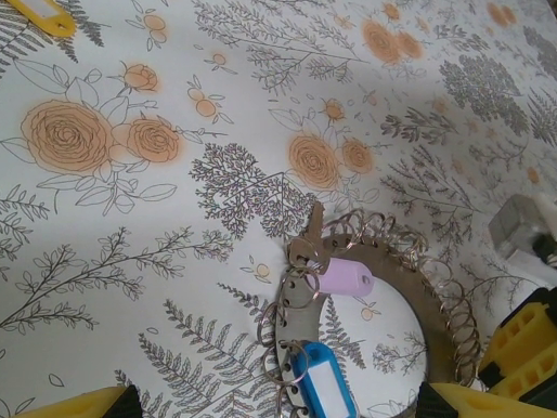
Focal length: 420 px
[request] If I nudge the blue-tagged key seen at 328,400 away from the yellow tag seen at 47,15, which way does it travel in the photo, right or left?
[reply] right
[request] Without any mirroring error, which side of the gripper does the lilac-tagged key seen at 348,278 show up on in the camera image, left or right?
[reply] right
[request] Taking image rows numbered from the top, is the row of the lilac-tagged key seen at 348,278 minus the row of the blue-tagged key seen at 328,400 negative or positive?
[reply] negative
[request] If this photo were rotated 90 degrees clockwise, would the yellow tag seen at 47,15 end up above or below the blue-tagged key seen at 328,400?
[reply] above
